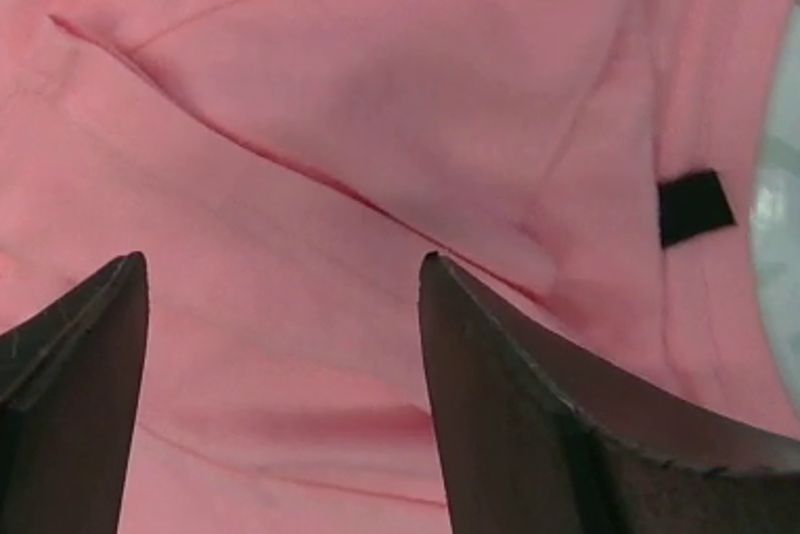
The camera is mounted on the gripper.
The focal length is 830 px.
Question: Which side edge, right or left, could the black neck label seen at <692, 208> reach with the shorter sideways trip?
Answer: right

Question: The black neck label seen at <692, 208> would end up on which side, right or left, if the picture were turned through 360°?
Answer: right

